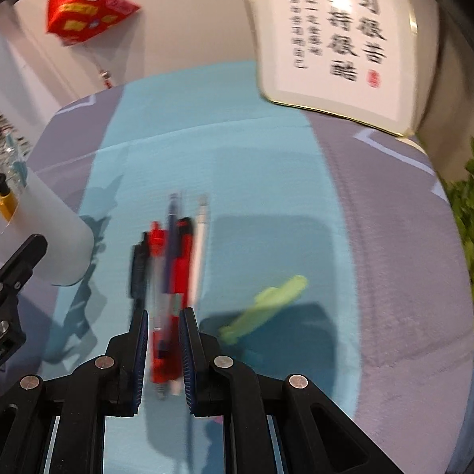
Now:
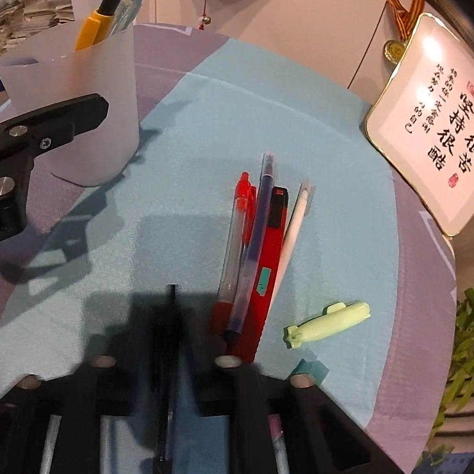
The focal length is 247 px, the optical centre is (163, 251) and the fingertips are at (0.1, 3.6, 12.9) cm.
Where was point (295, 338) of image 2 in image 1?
[225, 337]
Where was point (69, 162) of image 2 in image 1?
[54, 275]
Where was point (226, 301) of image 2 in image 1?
[157, 329]
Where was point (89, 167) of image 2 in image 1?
[67, 272]
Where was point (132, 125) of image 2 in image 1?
[79, 229]
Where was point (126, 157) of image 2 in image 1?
[88, 252]
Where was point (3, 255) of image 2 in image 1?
[40, 351]
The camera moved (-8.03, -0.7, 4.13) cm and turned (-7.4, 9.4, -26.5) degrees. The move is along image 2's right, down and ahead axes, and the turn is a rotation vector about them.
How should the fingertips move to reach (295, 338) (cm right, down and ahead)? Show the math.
In image 1: (225, 337)
Lens distortion: too large to triangulate
Depth by eye: about 11.3 cm
Right of the camera: about 7.1 cm
Down from the camera: about 4.7 cm
Offset = (right, down, depth) - fingertips = (7.1, 4.7, 11.3) - (0.1, 3.6, 12.9) = (7.0, 1.1, -1.6) cm
Between the fingers? no
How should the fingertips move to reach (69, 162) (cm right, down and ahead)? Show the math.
In image 1: (54, 275)
Lens distortion: too large to triangulate
Depth by eye: about 13.7 cm
Right of the camera: about -5.8 cm
Down from the camera: about -5.4 cm
Offset = (right, down, depth) - fingertips = (-5.8, -5.4, 13.7) - (0.1, 3.6, 12.9) = (-5.9, -9.0, 0.8) cm
Between the fingers? no
